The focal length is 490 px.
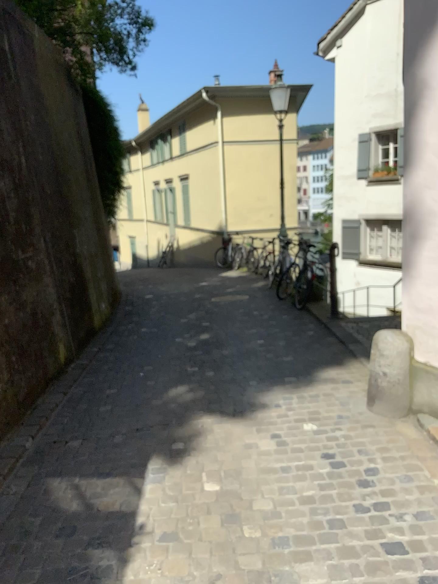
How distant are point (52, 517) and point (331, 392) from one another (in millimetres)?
2175

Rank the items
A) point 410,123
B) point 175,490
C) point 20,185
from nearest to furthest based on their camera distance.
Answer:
point 175,490 < point 410,123 < point 20,185

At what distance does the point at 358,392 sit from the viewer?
12.3 feet

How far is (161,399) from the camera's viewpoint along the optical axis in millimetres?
3934

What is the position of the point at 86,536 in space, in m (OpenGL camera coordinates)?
(-0.61, -1.13, -2.27)

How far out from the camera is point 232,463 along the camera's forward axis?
2.82 metres

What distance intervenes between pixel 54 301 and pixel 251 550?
11.3 ft

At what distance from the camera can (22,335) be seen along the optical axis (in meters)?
3.84

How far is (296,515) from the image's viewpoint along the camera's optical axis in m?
2.30

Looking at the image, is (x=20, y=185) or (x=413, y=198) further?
(x=20, y=185)

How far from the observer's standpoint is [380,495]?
2.41 m

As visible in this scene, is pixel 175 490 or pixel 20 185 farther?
pixel 20 185

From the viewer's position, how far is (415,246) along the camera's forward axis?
3.08 meters

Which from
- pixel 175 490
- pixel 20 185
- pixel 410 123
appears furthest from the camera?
pixel 20 185

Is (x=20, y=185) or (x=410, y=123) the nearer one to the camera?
(x=410, y=123)

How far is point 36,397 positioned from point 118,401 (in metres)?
0.70

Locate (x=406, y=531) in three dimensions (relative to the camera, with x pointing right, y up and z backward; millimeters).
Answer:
(811, -1051, -2145)

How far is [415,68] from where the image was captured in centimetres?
298

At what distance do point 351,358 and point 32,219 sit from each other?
3.28 m

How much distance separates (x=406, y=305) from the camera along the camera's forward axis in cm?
322

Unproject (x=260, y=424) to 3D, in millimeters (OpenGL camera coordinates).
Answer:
(269, -899, -3303)

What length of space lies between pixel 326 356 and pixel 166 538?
2.87 metres

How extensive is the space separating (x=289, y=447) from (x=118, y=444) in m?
1.10
